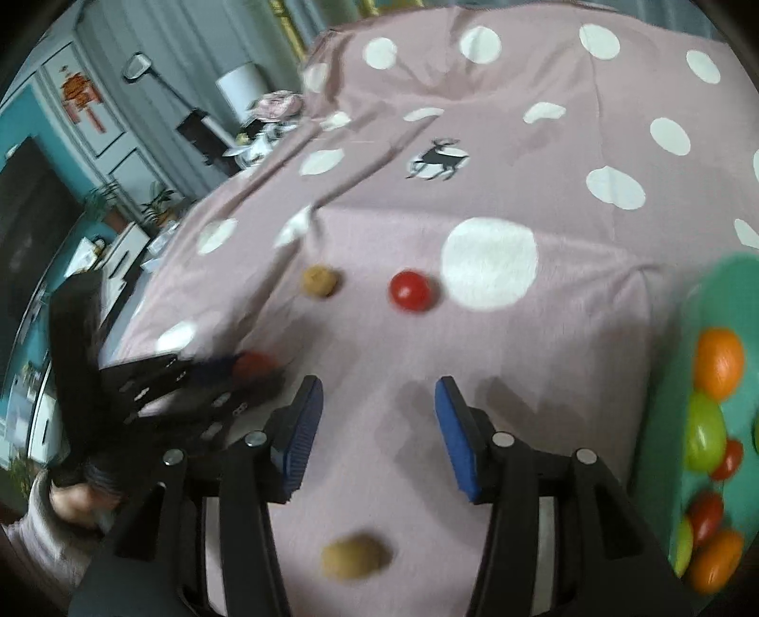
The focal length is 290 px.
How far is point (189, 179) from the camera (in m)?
1.676
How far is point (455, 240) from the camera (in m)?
0.196
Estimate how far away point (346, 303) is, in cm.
22.6
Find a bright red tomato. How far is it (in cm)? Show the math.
Location: (409, 290)
Opposite edges: (388, 290), (432, 290)
Apparent size = 432 - 388 = 44 px
Actual size ≈ 2.9 cm
Depth = focal length × actual size / apparent size = 290 × 2.9 / 44 = 19.1 cm
